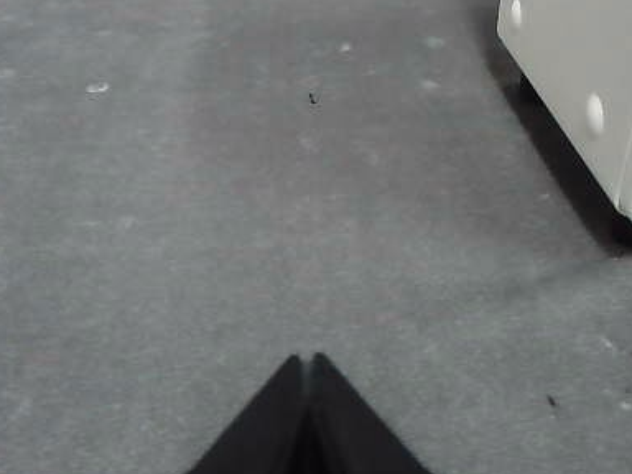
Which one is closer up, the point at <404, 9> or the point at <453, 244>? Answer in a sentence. When the point at <404, 9> and the point at <453, 244> are compared by distance to the camera, the closer is the point at <453, 244>.
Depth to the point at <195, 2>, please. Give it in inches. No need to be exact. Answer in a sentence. The point at <195, 2> lies at roughly 24 in from the camera.
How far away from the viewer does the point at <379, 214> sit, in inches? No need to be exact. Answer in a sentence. The point at <379, 214> appears at a camera distance of 14 in.
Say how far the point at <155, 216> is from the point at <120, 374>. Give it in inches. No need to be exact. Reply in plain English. Straight-line distance, the point at <155, 216> to the point at <120, 374>: 4 in.
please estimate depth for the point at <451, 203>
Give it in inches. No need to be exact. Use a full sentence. The distance from the camera to the point at <451, 203> comes out to 14 in.
